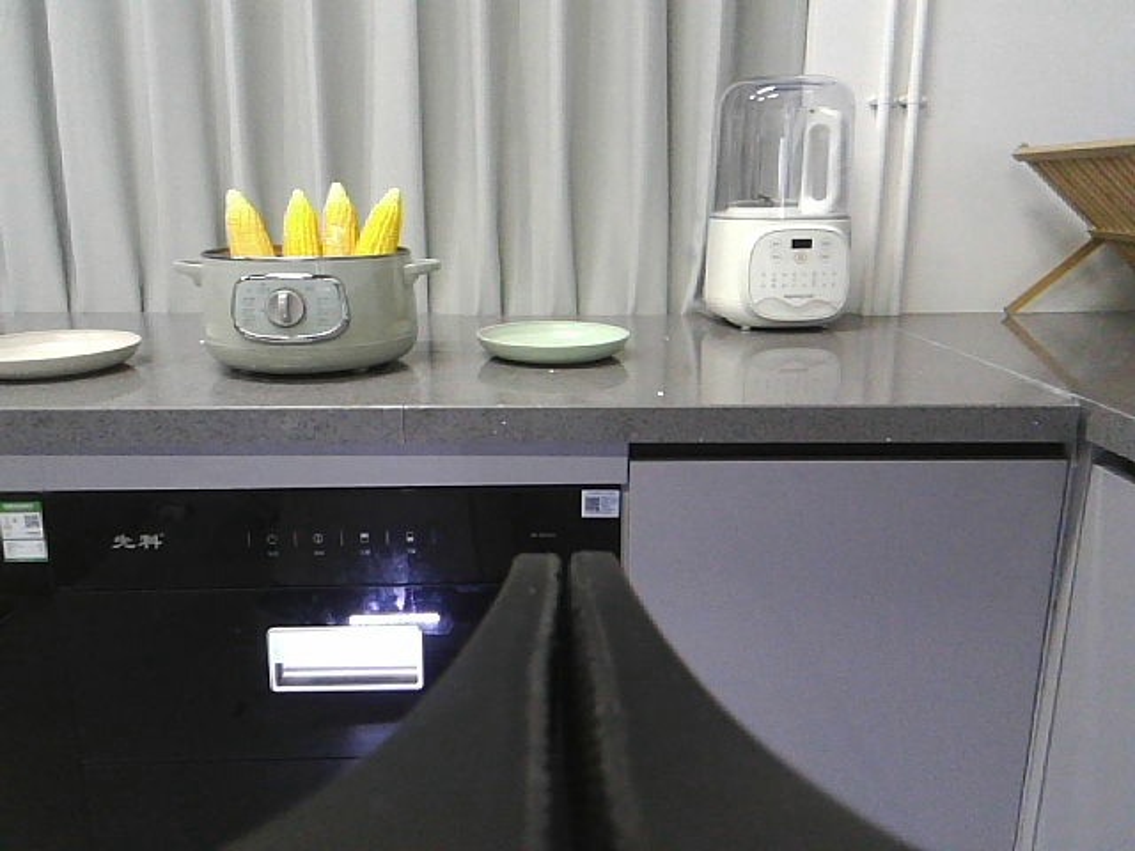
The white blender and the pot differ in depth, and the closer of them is the pot.
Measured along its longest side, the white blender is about 36 cm.
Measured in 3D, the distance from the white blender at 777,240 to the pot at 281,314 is 71 cm.
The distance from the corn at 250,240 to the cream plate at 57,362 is 25 cm.
